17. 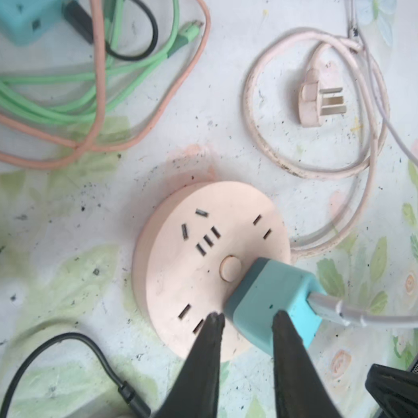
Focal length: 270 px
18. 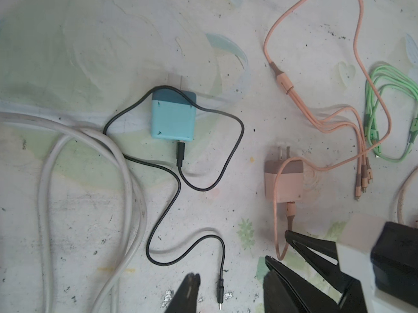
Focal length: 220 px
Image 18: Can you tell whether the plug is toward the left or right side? Right.
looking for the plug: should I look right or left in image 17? Right.
